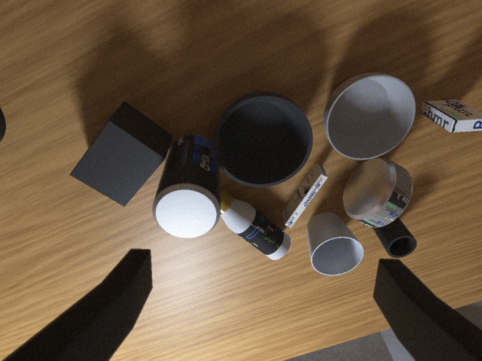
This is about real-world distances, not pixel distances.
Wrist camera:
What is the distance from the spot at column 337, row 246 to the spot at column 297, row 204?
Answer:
107 millimetres.
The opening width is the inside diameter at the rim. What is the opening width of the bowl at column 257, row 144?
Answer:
101 millimetres.
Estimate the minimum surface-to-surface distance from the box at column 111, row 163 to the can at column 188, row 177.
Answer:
6 millimetres.
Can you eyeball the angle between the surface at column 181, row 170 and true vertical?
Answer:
0°.
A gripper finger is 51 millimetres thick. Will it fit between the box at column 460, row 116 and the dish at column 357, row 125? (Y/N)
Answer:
N.
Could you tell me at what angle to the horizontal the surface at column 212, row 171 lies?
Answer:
90°.
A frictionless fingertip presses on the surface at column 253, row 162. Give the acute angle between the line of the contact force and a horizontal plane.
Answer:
33°.
